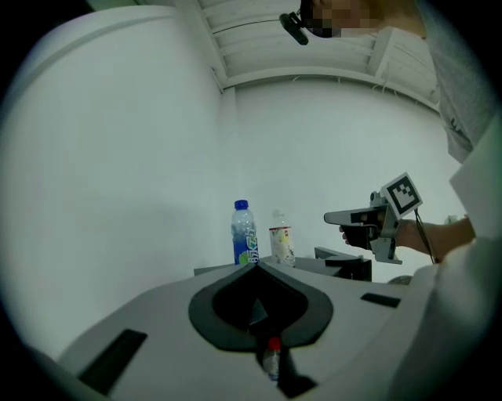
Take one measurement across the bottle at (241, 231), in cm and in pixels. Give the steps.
Actual size ~ 6.2 cm
Edge pixels: (231, 233), (255, 230)
Size in pixels = sqrt((255 - 231)**2 + (233 - 230)**2) = 24 px
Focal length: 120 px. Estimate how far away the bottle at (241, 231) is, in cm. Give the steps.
Distance = focal length * actual size / size in pixels = 120 * 6.2 / 24 = 31.0 cm
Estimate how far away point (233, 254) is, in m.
0.651
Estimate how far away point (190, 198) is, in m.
0.487
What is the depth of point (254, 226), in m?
0.313
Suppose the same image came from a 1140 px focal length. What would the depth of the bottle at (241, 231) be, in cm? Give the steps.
Distance = focal length * actual size / size in pixels = 1140 * 6.2 / 24 = 294.5 cm
